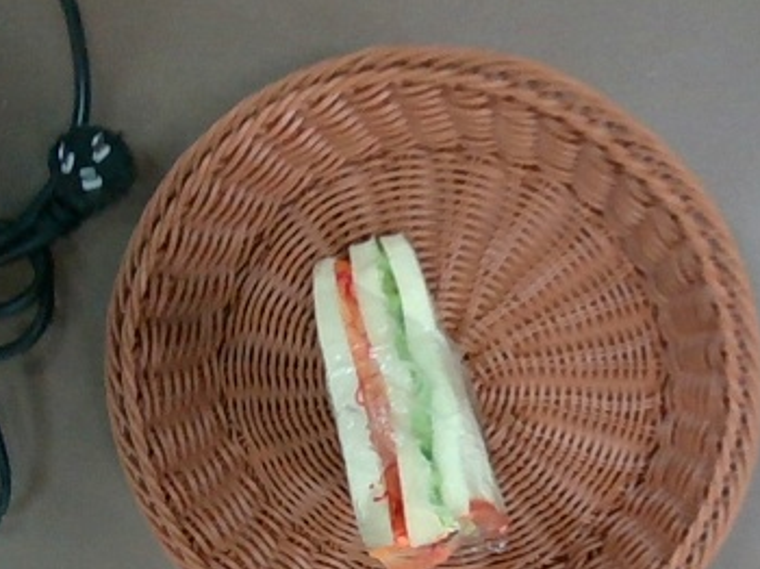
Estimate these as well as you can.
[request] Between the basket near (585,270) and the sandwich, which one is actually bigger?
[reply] the basket
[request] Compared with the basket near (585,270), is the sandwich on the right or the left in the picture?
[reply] left
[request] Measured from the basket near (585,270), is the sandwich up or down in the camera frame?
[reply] down
